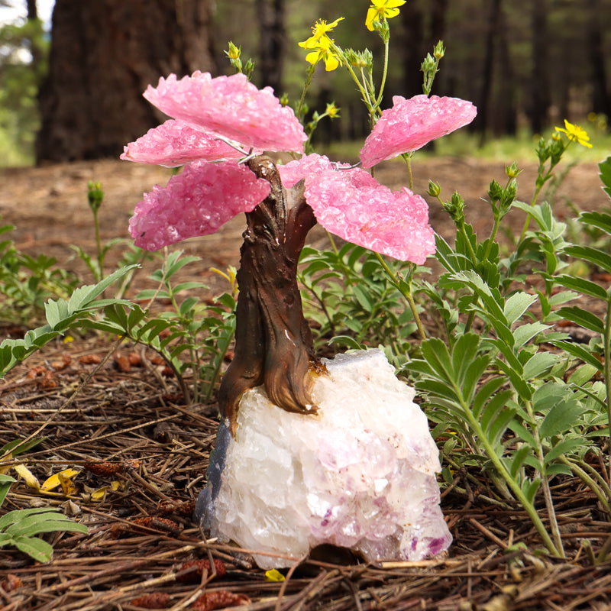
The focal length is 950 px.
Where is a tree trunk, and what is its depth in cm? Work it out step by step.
Position in the image: (271, 304)
Endpoints: (232, 432), (271, 162)
Span in the image = sqrt((271 - 232)^2 + (432 - 162)^2) = 273 px
Real span ≈ 11.3 cm
Depth = focal length * real span / span in the image = 950 * 11.3 / 273 = 39.3 cm
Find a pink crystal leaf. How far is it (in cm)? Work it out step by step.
Position in the image: (229, 109)
Endpoints: (148, 86), (305, 135)
Span in the image = sqrt((305 - 148)^2 + (135 - 86)^2) = 164 px
Real span ≈ 6.1 cm
Depth = focal length * real span / span in the image = 950 * 6.1 / 164 = 35.3 cm
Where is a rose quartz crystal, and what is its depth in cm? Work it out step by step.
Position in the image: (331, 470)
Endpoints: (200, 496), (438, 452)
Span in the image = sqrt((438 - 200)^2 + (496 - 452)^2) = 242 px
Real span ≈ 9.7 cm
Depth = focal length * real span / span in the image = 950 * 9.7 / 242 = 38.1 cm
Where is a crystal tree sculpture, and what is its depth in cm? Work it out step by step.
Position in the image: (282, 328)
Endpoints: (244, 75), (347, 545)
Span in the image = sqrt((347 - 244)^2 + (545 - 75)^2) = 481 px
Real span ≈ 19.5 cm
Depth = focal length * real span / span in the image = 950 * 19.5 / 481 = 38.5 cm
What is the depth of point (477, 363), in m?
0.368
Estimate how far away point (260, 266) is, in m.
0.390
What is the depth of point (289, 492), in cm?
37.2
